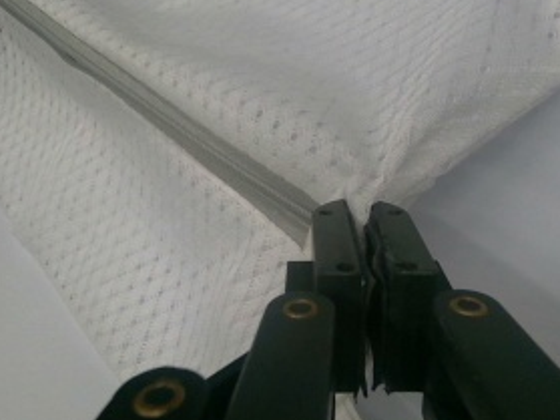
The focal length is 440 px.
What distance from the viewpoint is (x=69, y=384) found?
159 mm

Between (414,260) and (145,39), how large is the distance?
161 millimetres

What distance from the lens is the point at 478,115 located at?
12.6 cm

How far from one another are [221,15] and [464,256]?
14.5 centimetres

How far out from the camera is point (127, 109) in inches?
7.37

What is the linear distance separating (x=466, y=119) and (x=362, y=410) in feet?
0.290

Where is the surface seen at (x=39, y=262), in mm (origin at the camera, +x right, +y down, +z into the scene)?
(-96, 21, 183)

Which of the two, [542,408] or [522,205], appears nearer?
[542,408]

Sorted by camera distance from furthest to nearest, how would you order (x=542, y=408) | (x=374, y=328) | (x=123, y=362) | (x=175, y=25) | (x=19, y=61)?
(x=19, y=61), (x=175, y=25), (x=123, y=362), (x=374, y=328), (x=542, y=408)

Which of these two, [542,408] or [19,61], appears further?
[19,61]

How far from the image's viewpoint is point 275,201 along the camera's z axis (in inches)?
5.38

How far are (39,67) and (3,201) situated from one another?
6.9 cm

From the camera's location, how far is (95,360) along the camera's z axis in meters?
0.158

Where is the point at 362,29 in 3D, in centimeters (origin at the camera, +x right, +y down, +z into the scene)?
(3.3, -7.2, 17.1)

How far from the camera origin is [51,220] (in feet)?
0.611

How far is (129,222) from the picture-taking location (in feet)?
0.566

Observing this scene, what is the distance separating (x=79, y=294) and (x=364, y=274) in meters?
0.129

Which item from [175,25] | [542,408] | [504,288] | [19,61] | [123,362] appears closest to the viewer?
[542,408]

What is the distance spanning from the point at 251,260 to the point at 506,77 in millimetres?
98

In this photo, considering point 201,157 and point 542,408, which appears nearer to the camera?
point 542,408

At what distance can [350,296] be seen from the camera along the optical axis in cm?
7.6

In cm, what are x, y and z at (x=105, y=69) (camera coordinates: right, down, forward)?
(-7.4, -6.0, 19.3)

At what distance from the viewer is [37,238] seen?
0.612ft
